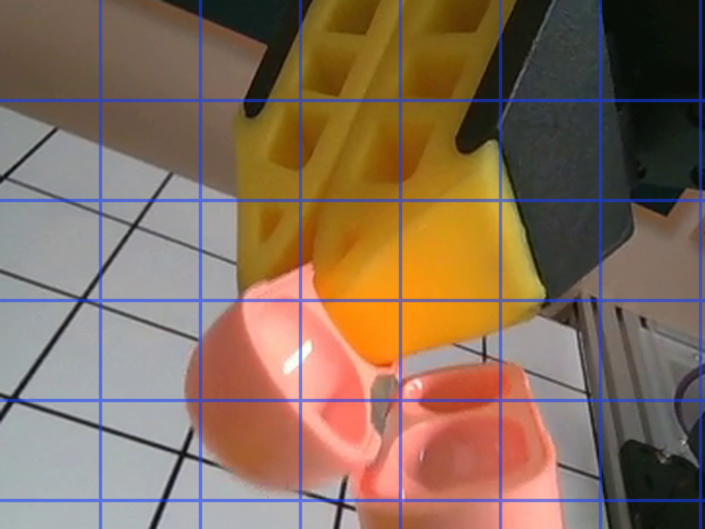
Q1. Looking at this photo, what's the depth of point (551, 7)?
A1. Around 0.105 m

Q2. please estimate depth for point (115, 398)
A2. Around 0.474 m

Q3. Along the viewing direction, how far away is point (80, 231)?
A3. Around 0.588 m

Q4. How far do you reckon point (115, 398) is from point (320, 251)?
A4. Around 0.398 m

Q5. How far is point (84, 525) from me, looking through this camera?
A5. Around 0.400 m

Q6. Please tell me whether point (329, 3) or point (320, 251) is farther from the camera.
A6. Point (329, 3)

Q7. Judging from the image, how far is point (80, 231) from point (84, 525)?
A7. Around 0.254 m

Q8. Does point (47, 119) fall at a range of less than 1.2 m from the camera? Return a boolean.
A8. True

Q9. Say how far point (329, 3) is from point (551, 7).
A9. Around 0.042 m

